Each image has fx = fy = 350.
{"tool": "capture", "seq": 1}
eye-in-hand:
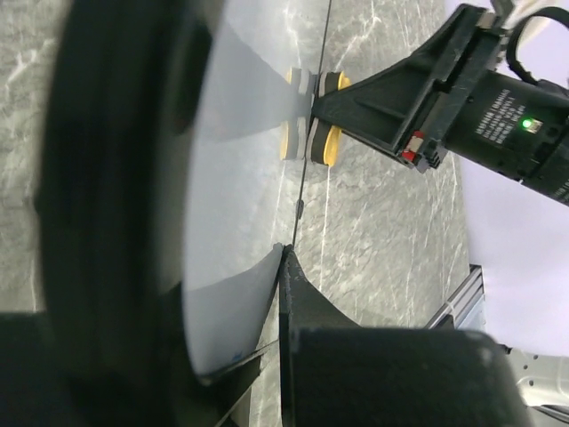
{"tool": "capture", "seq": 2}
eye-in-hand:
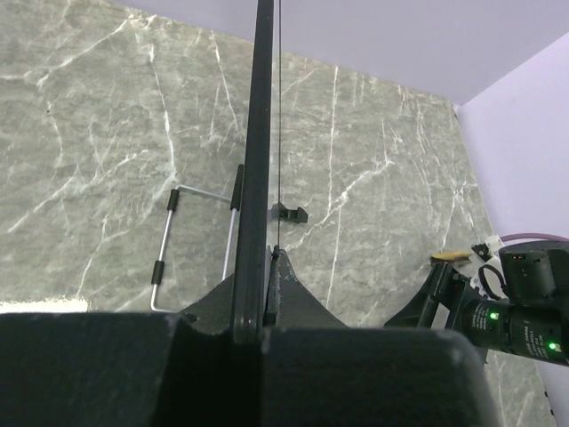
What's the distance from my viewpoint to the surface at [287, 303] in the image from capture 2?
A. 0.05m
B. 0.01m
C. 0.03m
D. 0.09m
D
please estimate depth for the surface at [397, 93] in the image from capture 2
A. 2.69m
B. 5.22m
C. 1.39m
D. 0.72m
D
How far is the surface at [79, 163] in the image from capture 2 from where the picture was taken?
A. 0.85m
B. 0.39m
B
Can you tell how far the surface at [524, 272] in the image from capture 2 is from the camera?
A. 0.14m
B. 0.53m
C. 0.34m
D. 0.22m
C
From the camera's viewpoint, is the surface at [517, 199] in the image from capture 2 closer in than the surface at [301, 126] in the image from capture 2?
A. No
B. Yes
A
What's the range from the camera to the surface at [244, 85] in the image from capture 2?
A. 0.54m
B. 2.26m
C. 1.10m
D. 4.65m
A
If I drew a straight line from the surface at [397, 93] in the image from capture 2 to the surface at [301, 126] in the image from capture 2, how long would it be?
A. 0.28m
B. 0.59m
A
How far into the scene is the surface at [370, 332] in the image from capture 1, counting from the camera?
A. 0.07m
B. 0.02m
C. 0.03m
C
